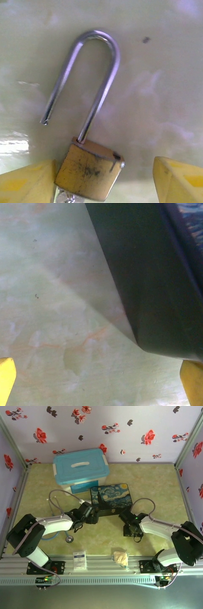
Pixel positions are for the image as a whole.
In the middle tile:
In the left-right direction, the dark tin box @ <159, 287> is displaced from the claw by 2.5 centimetres to the right.
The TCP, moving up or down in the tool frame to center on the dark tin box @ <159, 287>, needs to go 4.5 centimetres up.
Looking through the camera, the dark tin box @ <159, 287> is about 6.8 centimetres away.
